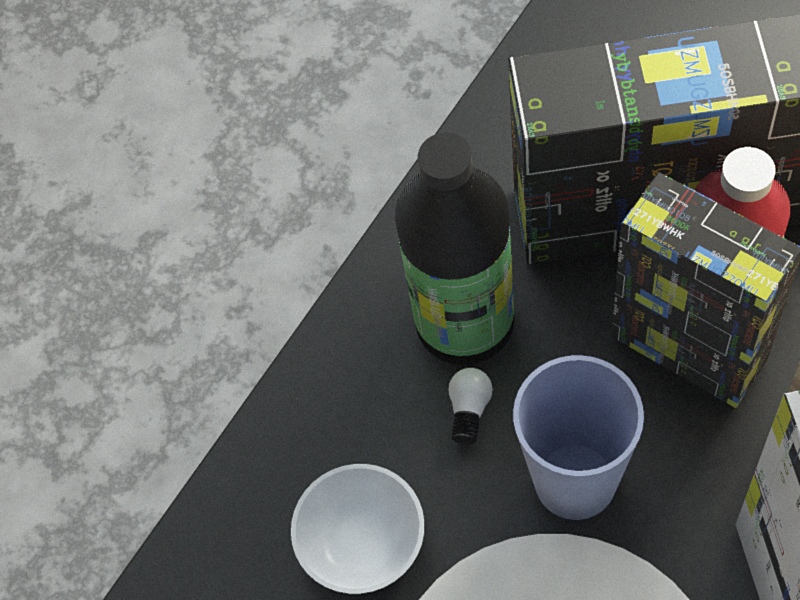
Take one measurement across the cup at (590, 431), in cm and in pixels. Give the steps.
Physical size ≈ 7.2 cm
Endpoints: (524, 454), (643, 414)
Size in pixels = √((643 - 524)² + (454 - 414)²) = 126 px
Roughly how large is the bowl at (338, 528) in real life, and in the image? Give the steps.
Physical size ≈ 8.3 cm
Endpoints: (291, 528), (423, 528)
Size in pixels = 423 - 291 = 132 px
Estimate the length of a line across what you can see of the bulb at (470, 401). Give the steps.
Physical size ≈ 4.9 cm
Endpoints: (470, 368), (470, 443)
Size in pixels = 443 - 368 = 75 px
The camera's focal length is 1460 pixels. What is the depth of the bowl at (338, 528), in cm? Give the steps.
Distance from the camera = focal length · physical size / size in pixels = 1460 · 8.3 / 132 = 91.8 cm
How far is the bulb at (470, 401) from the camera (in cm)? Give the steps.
Distance from the camera = focal length · physical size / size in pixels = 1460 · 4.9 / 75 = 95.4 cm
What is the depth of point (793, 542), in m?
0.774
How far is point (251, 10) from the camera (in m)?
2.194
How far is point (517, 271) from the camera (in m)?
1.009
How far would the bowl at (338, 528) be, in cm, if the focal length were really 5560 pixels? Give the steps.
Distance from the camera = focal length · physical size / size in pixels = 5560 · 8.3 / 132 = 349.6 cm
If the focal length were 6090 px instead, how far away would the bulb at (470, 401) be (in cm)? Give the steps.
Distance from the camera = focal length · physical size / size in pixels = 6090 · 4.9 / 75 = 397.9 cm
